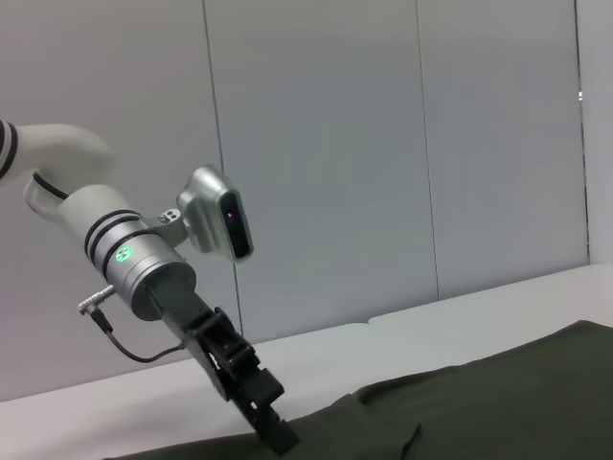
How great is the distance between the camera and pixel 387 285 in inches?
40.76

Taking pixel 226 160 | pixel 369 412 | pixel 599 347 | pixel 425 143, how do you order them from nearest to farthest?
pixel 369 412
pixel 599 347
pixel 226 160
pixel 425 143

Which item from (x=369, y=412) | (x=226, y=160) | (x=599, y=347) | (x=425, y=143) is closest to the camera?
(x=369, y=412)

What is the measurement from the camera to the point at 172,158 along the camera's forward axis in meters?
0.85

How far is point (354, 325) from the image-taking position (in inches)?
38.00

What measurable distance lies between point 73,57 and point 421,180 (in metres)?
0.61

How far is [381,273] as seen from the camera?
102.8 centimetres

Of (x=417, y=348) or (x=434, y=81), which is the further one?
(x=434, y=81)

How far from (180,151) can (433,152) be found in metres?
0.47

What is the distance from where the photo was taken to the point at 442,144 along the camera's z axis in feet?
3.54

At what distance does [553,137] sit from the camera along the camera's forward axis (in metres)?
1.20

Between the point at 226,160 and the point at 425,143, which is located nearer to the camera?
the point at 226,160

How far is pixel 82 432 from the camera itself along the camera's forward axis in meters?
0.62

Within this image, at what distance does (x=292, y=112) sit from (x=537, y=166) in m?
0.56

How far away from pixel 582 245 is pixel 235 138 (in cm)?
81.8

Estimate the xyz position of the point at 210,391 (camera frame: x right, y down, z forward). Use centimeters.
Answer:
(-12.4, 19.5, 71.0)

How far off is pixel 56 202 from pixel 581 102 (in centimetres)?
108.0

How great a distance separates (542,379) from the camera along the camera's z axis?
0.63 metres

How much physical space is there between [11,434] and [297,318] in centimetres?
44.5

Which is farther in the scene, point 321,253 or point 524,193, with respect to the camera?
point 524,193

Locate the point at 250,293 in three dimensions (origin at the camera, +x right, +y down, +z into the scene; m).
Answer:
(-0.097, 0.098, 0.914)

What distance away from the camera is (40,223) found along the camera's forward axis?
2.508 ft

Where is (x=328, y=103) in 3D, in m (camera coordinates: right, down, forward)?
(0.026, -0.212, 0.964)
